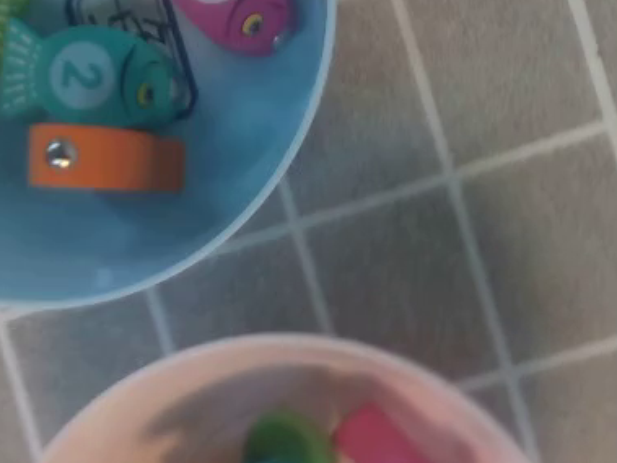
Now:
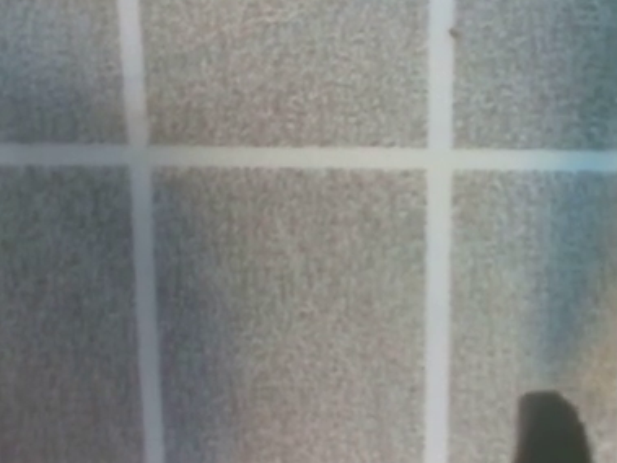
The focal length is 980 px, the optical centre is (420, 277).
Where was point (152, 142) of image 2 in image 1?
[455, 166]
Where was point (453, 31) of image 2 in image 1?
[598, 53]
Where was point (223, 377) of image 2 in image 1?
[528, 285]
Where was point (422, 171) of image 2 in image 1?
[605, 133]
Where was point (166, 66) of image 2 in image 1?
[452, 124]
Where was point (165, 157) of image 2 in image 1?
[464, 172]
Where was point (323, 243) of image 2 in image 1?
[562, 191]
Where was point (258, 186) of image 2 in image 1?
[517, 171]
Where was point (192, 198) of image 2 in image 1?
[484, 189]
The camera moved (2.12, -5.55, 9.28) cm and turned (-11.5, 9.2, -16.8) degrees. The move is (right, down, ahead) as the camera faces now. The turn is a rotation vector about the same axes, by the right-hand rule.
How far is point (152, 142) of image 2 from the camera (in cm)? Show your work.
In image 1: (455, 166)
Lens distortion: small
Without the rotation = (455, 166) rotated by (11.5, -9.2, 16.8) degrees = (359, -47)
Parallax in x = 359 - 152 = 207 px
Pixels from centre = 359 - 420 = -61 px
Depth = (focal length · move right - pixels from centre · move ahead) / parallax = (980 · 2.12 - (-61) · 9.28) / 207 = (2077.6 - (-566.08)) / 207 = 2643.68 / 207 = 12.8 cm
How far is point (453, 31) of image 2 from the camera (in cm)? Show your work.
In image 1: (598, 53)
Lens distortion: small
Without the rotation = (598, 53) rotated by (11.5, -9.2, 16.8) degrees = (535, -115)
Parallax in y = -115 - 31 = -146 px
Pixels from centre = -115 - 277 = -392 px
Depth = (focal length · move down - pixels from centre · move ahead) / parallax = (980 · (-5.55) - (-392) · 9.28) / (-146) = (-5439 - (-3637.76)) / (-146) = -1801.24 / (-146) = 12.3 cm
